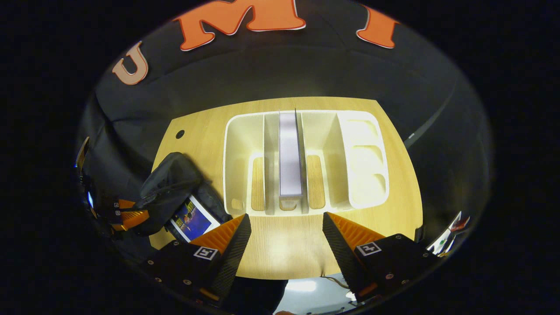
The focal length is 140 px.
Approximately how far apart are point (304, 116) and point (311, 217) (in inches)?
10.73

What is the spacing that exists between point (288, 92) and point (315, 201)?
44.6 centimetres

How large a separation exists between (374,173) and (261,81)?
0.460m

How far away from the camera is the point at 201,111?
55.9cm

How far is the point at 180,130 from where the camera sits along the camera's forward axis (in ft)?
1.727

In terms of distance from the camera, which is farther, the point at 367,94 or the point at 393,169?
the point at 367,94

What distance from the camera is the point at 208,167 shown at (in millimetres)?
419

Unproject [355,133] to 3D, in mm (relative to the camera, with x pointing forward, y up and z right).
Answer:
(254, 65, 151)

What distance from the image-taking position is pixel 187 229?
0.305 metres

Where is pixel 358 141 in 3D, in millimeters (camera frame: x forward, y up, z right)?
(248, 46, 154)

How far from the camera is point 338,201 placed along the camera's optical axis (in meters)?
0.290

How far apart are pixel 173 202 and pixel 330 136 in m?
0.475

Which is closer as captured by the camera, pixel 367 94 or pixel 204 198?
pixel 204 198

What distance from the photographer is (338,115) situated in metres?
0.263

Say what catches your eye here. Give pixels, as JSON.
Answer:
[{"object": "shelf", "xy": [306, 162]}]

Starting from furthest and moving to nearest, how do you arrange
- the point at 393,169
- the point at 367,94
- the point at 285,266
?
the point at 367,94 > the point at 393,169 > the point at 285,266

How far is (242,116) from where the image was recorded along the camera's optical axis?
0.886ft

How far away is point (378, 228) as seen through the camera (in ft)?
0.932
